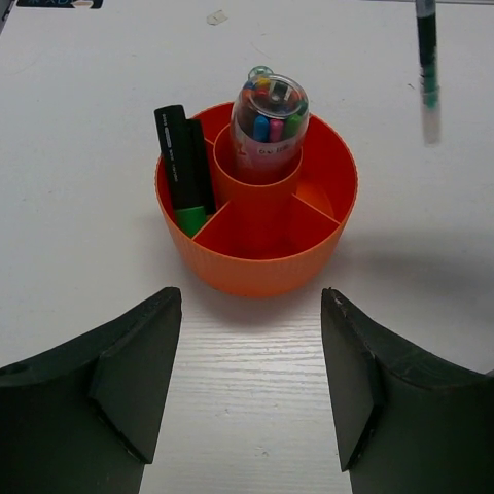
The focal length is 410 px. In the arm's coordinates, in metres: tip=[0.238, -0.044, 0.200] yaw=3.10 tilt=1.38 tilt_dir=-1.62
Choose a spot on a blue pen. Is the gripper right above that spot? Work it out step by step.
Blue pen: pixel (261, 124)
Spot straight below the gripper: (241, 388)
Error right in the image ≈ 0.005 m
Error up in the image ≈ 0.124 m
Image right, in the arm's axes = (cos(yaw), sin(yaw)) = (cos(3.10), sin(3.10)) = (-0.999, 0.042)
Image up, in the arm's axes = (-sin(yaw), cos(yaw)) = (-0.042, -0.999)
Move = error right * image right + error up * image up = 0.005 * (-0.999, 0.042) + 0.124 * (-0.042, -0.999) = (-0.010, -0.124) m
Goal = tip + move = (0.238, -0.044) + (-0.010, -0.124) = (0.228, -0.168) m
Length of the move = sqrt((-0.010)^2 + (-0.124)^2) = 0.124 m
Lined up (within 0.02 m)? 0.124 >= 0.02, so no
